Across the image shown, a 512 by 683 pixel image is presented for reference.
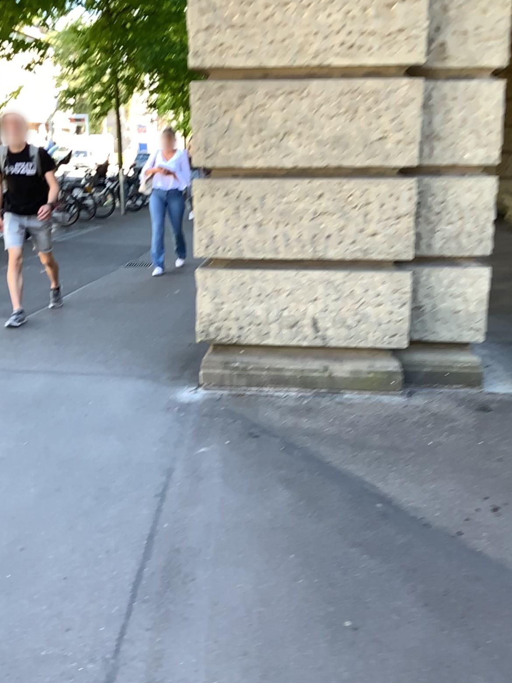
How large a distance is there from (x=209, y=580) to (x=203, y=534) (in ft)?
0.95

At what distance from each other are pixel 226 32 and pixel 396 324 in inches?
72.7

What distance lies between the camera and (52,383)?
4.24 m

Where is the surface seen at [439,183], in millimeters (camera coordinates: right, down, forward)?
(1027, -886, 3894)

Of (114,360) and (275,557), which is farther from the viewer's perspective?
(114,360)

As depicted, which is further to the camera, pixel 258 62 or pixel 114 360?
pixel 114 360

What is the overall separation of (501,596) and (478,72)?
273 cm

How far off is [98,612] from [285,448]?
141 centimetres

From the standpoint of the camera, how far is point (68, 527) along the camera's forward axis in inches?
104

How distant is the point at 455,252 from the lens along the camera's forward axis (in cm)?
399

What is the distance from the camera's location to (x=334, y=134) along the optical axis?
3.74 m

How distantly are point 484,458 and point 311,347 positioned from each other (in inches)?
47.9

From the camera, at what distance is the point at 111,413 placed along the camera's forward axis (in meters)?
3.81

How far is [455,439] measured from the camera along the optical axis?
3523 mm

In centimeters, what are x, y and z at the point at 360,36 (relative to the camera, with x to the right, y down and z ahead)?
(54, -158, 359)

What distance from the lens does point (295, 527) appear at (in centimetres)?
268

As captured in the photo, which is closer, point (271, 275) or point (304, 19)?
point (304, 19)

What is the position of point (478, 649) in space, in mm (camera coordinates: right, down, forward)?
(646, 893, 2044)

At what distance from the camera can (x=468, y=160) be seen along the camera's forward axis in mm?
3875

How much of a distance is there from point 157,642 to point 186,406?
1961mm

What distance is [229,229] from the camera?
3914mm

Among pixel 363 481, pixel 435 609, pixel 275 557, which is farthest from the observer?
pixel 363 481

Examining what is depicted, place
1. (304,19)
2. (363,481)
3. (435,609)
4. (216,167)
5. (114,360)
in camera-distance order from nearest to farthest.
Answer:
1. (435,609)
2. (363,481)
3. (304,19)
4. (216,167)
5. (114,360)
